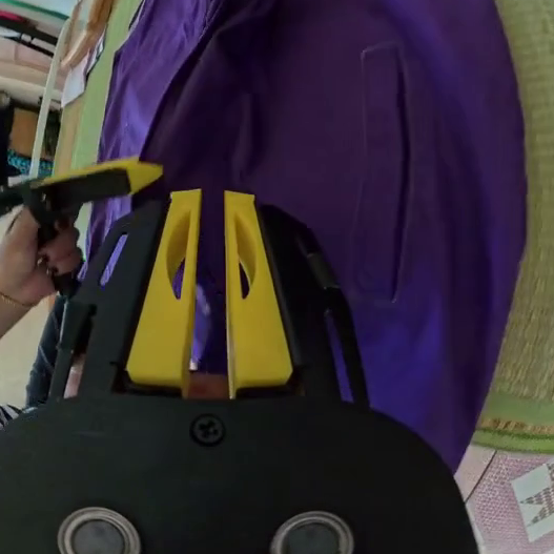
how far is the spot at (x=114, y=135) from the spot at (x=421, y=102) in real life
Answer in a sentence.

In the real scene, the spot at (x=421, y=102) and the spot at (x=114, y=135) are separated by 492 millimeters, point to point.

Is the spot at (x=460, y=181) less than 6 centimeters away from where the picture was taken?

No

